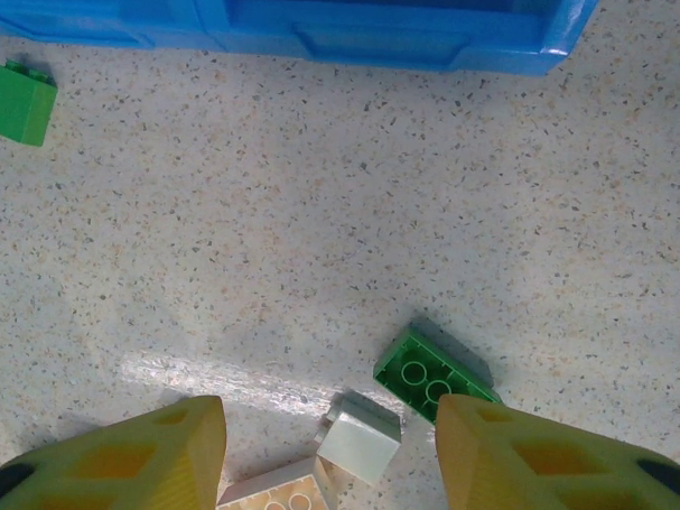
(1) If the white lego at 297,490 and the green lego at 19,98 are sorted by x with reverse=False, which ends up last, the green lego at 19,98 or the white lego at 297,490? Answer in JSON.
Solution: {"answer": "the white lego"}
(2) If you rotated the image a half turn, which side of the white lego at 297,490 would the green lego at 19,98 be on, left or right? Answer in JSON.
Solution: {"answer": "right"}
